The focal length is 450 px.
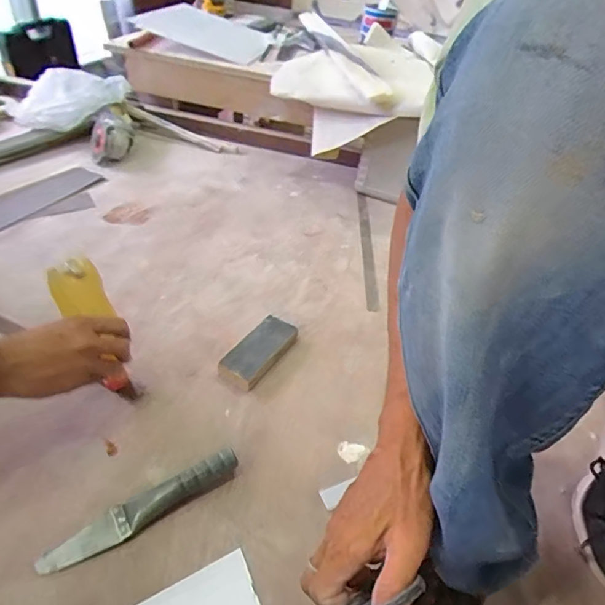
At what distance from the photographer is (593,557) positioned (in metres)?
0.460

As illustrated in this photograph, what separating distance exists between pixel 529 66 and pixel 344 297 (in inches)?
24.96

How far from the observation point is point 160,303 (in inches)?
28.12

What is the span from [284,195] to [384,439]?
2.504 feet

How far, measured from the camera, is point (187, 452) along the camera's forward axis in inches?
20.89

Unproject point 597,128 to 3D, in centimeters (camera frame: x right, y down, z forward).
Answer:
(8.9, -5.2, 13.6)

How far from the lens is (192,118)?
47.56 inches

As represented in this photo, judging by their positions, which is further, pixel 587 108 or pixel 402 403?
pixel 402 403

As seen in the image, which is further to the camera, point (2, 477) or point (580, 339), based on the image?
point (2, 477)

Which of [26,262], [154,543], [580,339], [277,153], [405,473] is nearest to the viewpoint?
[580,339]

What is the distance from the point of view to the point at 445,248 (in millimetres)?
183

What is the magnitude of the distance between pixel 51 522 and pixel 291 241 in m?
0.588

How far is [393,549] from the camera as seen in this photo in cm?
28.5

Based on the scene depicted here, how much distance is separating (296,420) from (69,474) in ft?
0.868

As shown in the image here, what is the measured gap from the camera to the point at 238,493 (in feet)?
1.623

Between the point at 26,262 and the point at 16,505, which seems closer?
the point at 16,505

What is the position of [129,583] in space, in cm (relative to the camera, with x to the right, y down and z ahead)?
(-16.5, 26.9, 43.0)

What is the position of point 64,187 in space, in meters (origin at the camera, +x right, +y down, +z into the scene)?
(-0.519, -0.252, 0.982)

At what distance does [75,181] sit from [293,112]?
1.861 ft

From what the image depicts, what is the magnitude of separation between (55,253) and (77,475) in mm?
450

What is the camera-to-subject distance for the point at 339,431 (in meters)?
0.566

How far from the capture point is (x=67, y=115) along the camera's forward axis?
112.4 cm

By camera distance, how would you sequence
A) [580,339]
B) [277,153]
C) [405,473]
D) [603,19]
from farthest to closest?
[277,153] → [405,473] → [580,339] → [603,19]
